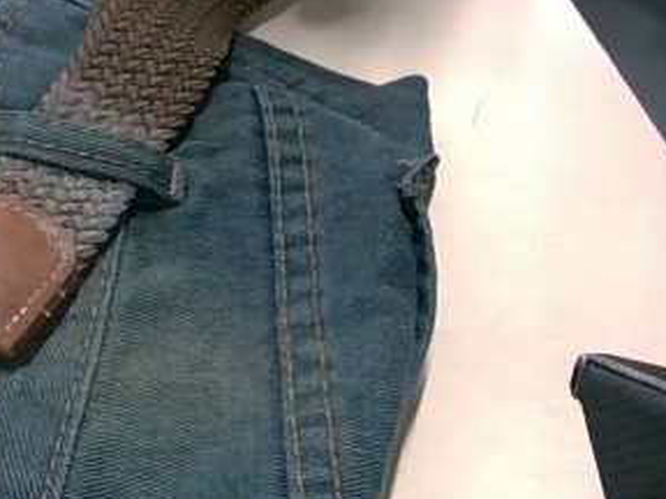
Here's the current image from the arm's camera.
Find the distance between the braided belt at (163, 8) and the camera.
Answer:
26.7 cm
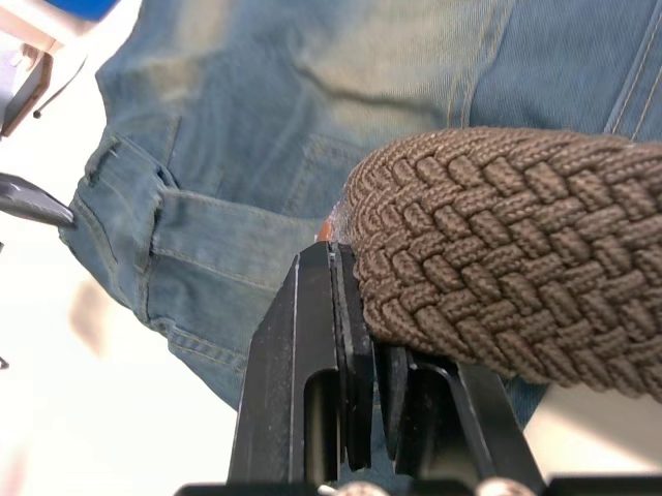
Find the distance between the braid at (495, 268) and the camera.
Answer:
5.8 cm
